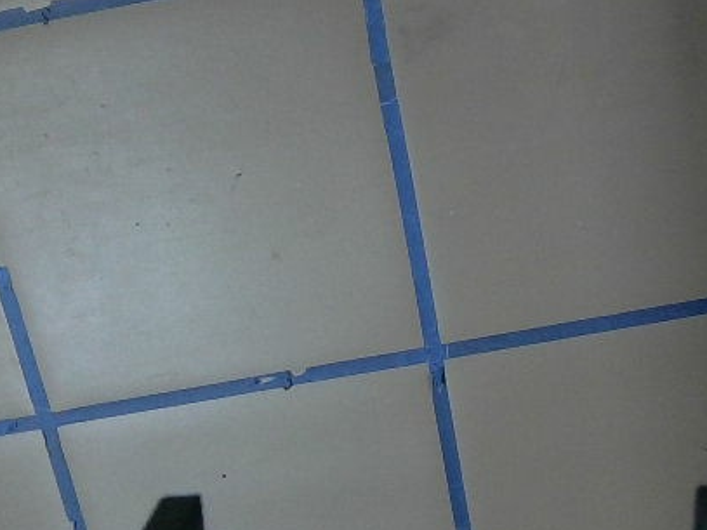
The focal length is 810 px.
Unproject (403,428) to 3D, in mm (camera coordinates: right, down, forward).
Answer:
(32, 102, 513)

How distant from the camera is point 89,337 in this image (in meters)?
0.504

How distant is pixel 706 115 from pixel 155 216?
0.324 m

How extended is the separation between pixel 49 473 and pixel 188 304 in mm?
148

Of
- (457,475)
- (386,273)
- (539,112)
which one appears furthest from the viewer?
(457,475)

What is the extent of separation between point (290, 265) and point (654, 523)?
0.289m

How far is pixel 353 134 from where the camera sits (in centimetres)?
46.1

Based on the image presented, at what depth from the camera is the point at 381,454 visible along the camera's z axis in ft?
1.702

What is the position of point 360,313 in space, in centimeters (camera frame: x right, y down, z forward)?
(0.4, 2.9, 49.2)

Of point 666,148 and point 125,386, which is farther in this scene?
point 125,386

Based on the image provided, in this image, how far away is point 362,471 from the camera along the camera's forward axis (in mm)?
523

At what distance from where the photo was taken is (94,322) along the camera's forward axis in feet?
1.642

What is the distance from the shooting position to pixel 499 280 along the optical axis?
48.3 cm

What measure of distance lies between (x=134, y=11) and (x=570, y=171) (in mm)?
263

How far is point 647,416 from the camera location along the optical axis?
19.87 inches

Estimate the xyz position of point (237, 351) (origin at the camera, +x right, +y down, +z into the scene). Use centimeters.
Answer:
(-7.1, 5.3, 50.2)

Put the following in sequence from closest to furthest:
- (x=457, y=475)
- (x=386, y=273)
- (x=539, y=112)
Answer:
(x=539, y=112)
(x=386, y=273)
(x=457, y=475)

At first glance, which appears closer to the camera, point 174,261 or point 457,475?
point 174,261

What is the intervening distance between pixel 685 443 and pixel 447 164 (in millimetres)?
235

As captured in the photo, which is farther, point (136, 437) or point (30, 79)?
point (136, 437)

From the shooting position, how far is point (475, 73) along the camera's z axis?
1.472 feet

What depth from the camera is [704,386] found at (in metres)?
0.498

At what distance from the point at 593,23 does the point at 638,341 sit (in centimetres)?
19.3
